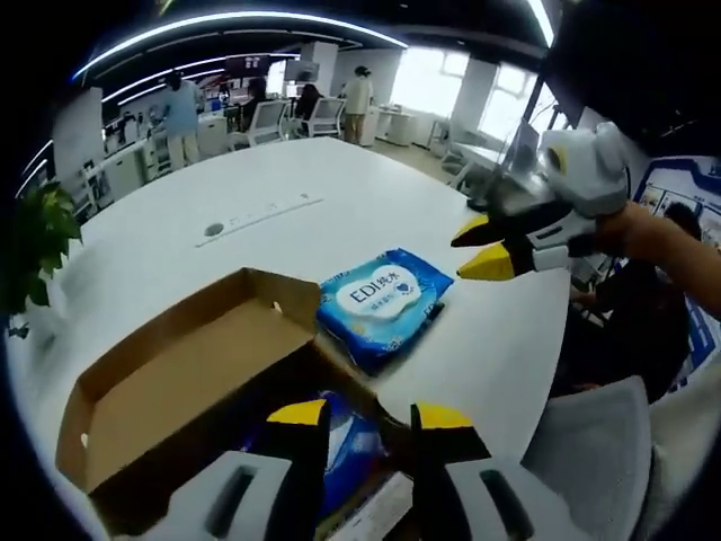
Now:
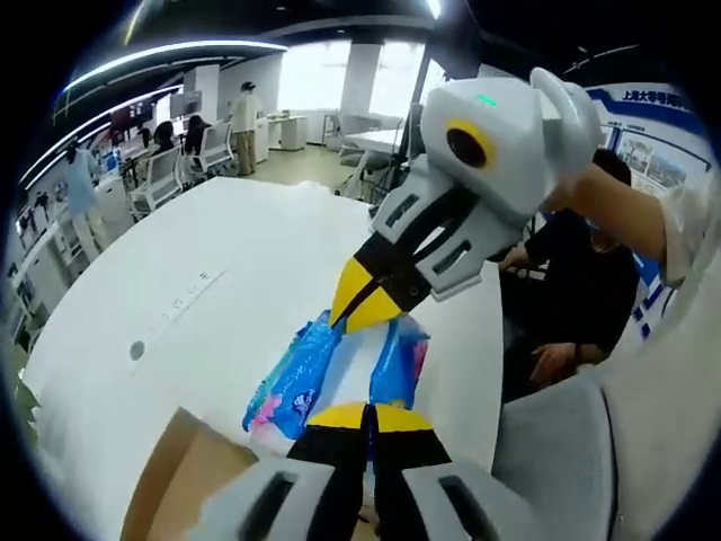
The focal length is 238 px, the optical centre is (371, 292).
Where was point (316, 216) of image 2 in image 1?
[417, 189]
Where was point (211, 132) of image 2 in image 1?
[323, 103]
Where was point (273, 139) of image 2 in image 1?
[381, 129]
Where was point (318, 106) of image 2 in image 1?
[429, 110]
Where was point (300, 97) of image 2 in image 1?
[412, 96]
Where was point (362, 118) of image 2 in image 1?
[469, 133]
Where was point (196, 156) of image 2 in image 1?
[305, 121]
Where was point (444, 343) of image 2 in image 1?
[510, 319]
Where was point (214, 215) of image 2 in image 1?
[322, 161]
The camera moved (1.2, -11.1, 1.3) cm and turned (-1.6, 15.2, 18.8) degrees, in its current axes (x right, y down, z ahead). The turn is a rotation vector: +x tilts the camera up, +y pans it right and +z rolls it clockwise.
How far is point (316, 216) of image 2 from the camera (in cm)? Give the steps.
Match in image 1: (417, 189)
Lens distortion: too large to triangulate
Depth by eye ≈ 61.1 cm
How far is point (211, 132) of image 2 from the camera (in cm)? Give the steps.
Match in image 1: (323, 103)
Lens distortion: too large to triangulate
Depth by eye ≈ 166.0 cm
